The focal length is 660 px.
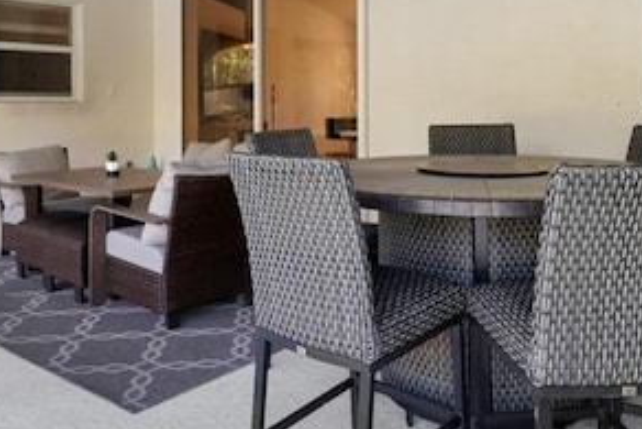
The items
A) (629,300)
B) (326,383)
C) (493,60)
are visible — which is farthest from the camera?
(493,60)

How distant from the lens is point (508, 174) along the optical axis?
2283 mm

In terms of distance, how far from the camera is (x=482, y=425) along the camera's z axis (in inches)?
85.6

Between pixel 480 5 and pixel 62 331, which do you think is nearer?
pixel 62 331

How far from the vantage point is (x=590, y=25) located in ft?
13.1

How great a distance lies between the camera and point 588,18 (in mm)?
3984

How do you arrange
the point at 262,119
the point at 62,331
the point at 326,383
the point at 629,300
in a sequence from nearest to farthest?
1. the point at 629,300
2. the point at 326,383
3. the point at 62,331
4. the point at 262,119

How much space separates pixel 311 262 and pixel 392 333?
0.29m

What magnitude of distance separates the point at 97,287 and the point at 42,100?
3184 mm

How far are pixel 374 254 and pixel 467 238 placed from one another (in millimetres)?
524

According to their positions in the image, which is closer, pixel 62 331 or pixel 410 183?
pixel 410 183

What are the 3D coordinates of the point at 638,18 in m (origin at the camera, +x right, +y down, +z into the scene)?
(1.89, -1.17, 3.79)

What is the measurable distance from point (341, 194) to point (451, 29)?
3.51m

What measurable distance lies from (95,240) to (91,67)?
3463 mm

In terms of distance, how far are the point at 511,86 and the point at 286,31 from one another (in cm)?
265

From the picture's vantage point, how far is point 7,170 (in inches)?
195

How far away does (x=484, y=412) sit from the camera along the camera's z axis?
2.22m

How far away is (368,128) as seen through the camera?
214 inches

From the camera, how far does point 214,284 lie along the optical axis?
12.2ft

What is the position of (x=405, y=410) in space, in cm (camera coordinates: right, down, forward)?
(31, 70, 255)

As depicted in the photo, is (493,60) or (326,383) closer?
(326,383)

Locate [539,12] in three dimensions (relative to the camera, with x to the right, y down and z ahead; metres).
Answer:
(1.44, -1.33, 4.17)

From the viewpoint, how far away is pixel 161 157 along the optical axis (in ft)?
24.1
